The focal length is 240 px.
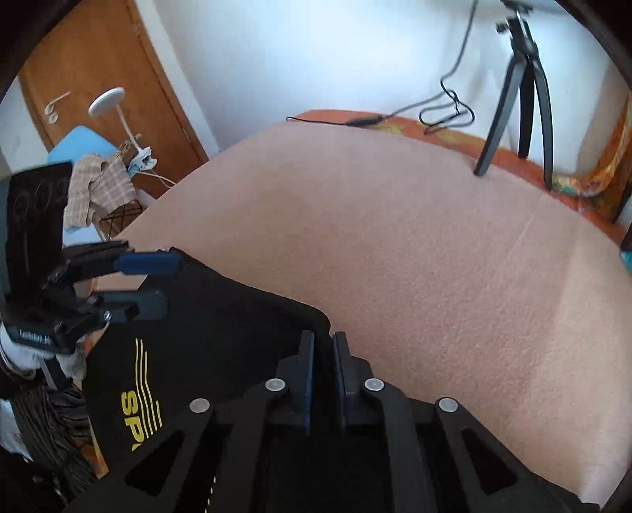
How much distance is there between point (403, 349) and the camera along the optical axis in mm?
126

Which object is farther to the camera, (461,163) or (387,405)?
(461,163)

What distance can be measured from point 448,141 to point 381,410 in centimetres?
34.3

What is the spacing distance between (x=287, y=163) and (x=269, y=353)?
10.02 inches

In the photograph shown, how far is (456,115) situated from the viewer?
0.267 metres

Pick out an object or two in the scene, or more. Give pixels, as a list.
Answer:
- wooden door (99, 79)

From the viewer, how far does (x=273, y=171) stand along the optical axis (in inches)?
11.66

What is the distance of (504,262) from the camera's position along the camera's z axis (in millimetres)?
141

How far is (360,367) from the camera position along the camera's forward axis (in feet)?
0.285

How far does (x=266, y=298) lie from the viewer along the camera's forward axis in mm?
157

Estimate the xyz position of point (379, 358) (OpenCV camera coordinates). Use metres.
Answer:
(0.033, 0.047, 0.126)

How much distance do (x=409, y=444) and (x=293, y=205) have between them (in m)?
0.222

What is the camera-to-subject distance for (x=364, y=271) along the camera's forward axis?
0.165 metres

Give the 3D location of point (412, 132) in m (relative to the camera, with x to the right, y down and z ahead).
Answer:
(0.140, -0.209, 0.301)

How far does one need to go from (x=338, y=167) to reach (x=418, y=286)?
18.0cm

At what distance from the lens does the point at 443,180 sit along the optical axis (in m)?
0.213

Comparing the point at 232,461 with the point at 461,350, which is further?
the point at 461,350
